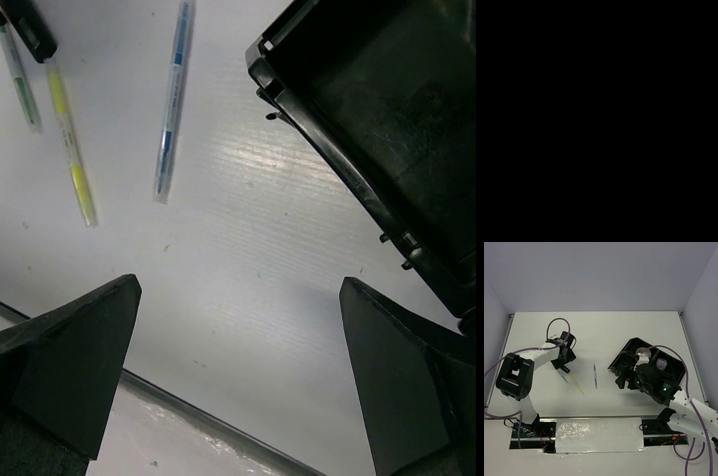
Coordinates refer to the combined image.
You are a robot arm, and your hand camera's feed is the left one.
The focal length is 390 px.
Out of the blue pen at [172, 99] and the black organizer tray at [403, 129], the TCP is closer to the black organizer tray.
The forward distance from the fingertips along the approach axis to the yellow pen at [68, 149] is 19 cm.
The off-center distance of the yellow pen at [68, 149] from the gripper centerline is 15 cm to the left.
